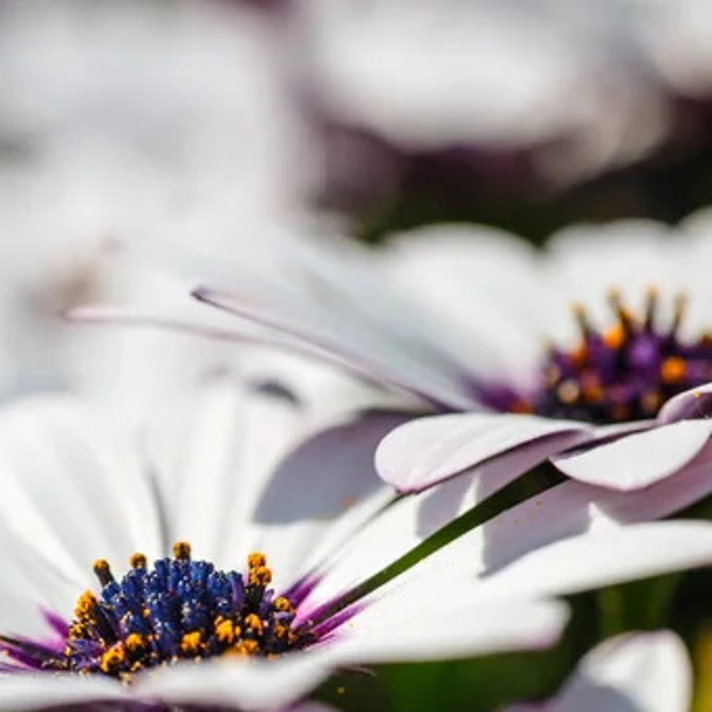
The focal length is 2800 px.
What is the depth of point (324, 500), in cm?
17.9
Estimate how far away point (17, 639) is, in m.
0.176
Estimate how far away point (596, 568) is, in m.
0.149
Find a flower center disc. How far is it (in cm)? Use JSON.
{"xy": [174, 619], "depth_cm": 17.6}
